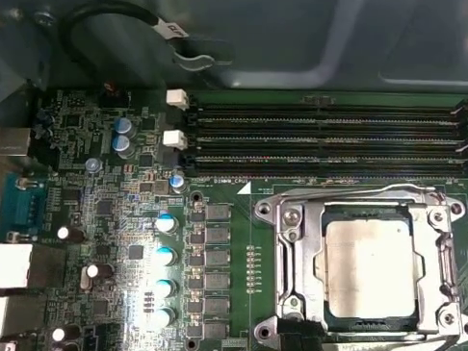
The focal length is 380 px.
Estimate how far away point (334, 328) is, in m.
0.17
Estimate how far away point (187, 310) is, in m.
0.17
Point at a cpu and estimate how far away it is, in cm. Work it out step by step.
Location: (369, 271)
Edges: (316, 268), (415, 268)
Span in pixels = 415 - 316 = 99 px
Physical span ≈ 4.6 cm
Depth = focal length * physical span / span in pixels = 380 * 4.6 / 99 = 17.7 cm
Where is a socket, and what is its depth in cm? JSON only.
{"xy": [287, 245], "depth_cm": 17.6}
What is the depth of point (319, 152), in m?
0.19
